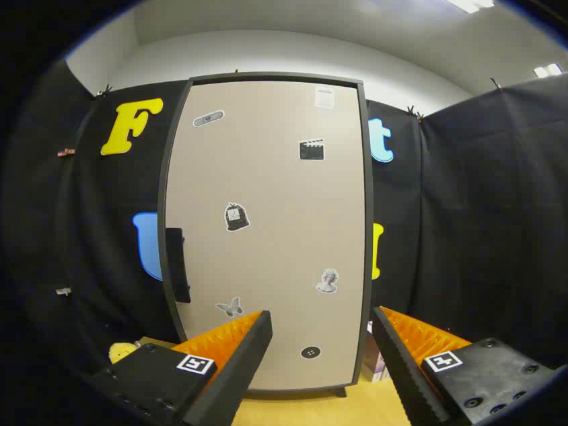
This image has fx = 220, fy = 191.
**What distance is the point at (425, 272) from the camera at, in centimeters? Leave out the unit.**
81.3

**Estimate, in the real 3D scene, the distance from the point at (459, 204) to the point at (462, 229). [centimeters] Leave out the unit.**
12.1

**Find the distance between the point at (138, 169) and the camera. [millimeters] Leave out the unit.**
663

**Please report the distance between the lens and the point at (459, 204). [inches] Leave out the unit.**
27.4

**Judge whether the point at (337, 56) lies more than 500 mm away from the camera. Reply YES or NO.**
YES

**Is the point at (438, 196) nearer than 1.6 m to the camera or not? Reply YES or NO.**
YES

